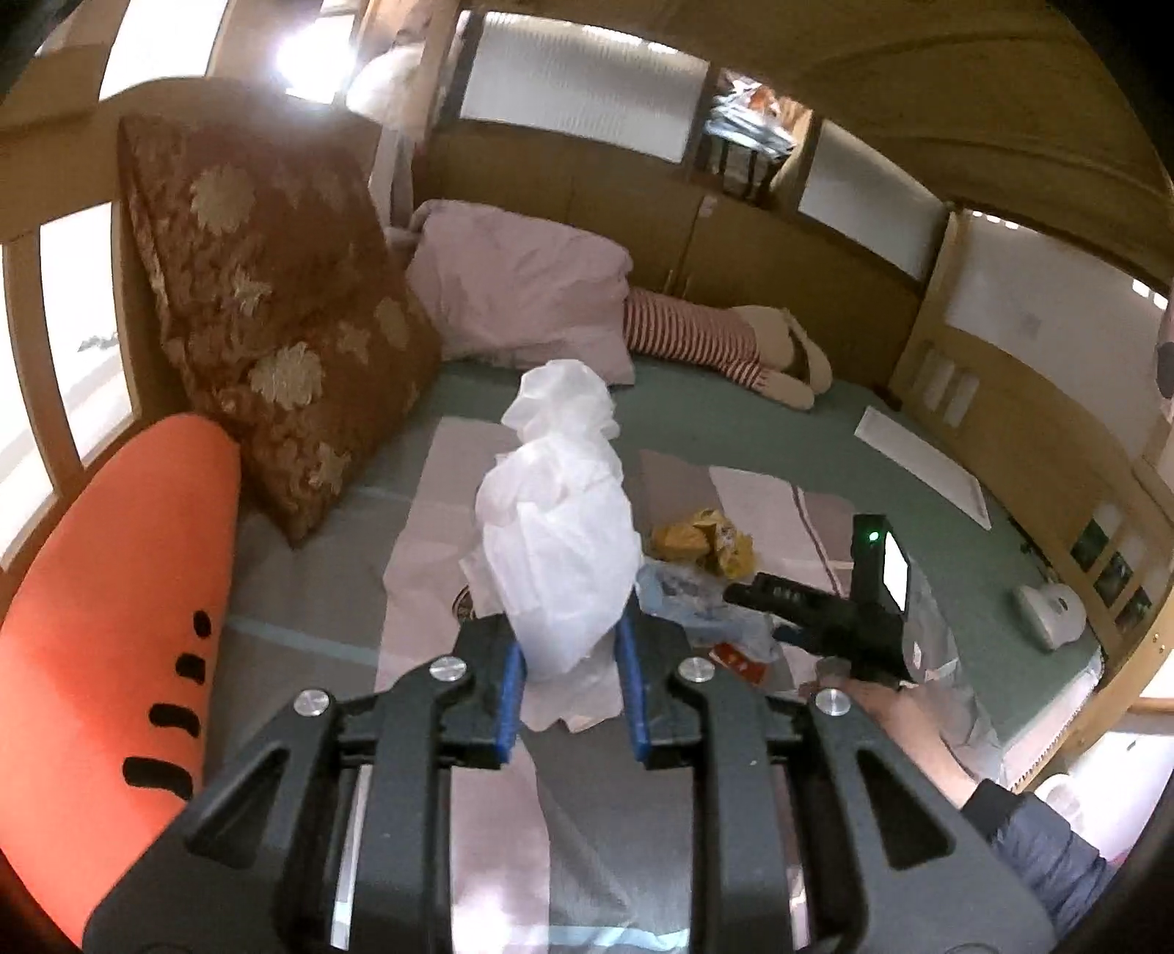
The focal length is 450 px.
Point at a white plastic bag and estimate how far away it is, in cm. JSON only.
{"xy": [556, 561], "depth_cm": 9.6}
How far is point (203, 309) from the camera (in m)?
0.291
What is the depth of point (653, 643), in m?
0.090
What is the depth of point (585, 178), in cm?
112.2
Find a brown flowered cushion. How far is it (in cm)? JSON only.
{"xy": [295, 332], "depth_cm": 37.9}
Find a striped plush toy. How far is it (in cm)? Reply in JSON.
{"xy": [748, 346], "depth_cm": 107.4}
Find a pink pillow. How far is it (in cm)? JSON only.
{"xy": [511, 289], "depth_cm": 81.3}
